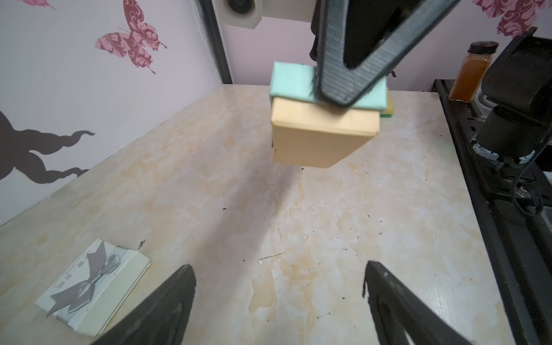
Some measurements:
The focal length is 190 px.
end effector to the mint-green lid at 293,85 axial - 26 mm.
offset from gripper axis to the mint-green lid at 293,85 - 7 mm right / 79 mm up.
